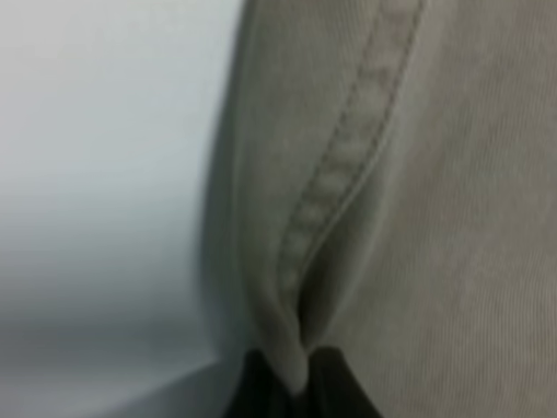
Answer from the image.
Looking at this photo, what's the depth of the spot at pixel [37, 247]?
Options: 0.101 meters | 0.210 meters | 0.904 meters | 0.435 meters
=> 0.101 meters
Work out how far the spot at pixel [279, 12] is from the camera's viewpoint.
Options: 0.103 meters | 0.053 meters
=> 0.103 meters
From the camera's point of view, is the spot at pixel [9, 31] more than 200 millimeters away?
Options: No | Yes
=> No
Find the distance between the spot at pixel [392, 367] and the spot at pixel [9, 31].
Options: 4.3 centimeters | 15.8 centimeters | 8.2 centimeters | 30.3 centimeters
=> 8.2 centimeters
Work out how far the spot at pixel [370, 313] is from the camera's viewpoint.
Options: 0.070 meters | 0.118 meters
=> 0.118 meters
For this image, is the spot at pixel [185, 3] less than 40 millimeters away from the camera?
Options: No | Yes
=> No
